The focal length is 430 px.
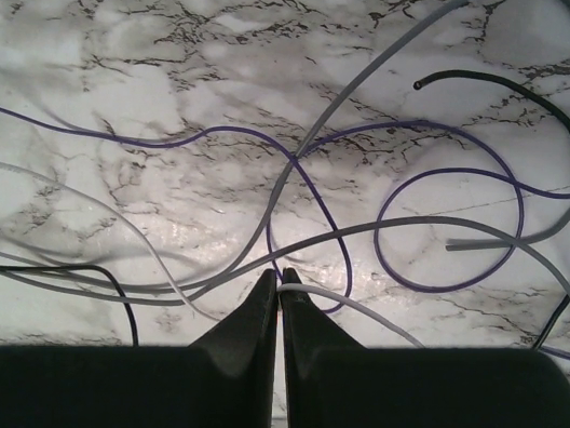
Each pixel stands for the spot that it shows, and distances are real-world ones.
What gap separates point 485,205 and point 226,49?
0.13 m

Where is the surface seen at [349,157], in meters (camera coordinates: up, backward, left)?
(0.025, -0.187, -0.028)

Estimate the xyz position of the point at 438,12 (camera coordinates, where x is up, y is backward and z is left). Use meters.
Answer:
(0.076, -0.161, -0.058)

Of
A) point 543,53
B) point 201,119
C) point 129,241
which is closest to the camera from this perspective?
point 543,53

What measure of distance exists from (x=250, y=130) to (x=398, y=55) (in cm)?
6.9

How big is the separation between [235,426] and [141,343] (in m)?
0.22

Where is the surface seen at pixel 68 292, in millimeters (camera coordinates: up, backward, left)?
(-45, -243, 125)

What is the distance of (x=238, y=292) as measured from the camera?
0.22m

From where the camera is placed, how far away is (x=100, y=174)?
8.34 inches

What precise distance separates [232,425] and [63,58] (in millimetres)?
198

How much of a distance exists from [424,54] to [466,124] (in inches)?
1.31

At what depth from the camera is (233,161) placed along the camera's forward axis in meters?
0.20

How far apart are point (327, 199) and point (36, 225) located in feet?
0.52

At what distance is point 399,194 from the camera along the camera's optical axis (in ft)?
0.62

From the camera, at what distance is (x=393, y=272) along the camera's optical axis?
0.665 ft

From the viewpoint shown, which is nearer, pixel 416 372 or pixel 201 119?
pixel 416 372

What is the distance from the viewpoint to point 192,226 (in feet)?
0.70

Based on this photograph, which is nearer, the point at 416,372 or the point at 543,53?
the point at 416,372

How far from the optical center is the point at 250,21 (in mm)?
174

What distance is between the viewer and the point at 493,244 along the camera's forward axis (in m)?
0.19

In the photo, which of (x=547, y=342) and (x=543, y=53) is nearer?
(x=543, y=53)

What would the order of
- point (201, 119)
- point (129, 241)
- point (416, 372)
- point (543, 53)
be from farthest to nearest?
1. point (129, 241)
2. point (201, 119)
3. point (543, 53)
4. point (416, 372)

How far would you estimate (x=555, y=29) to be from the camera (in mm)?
157
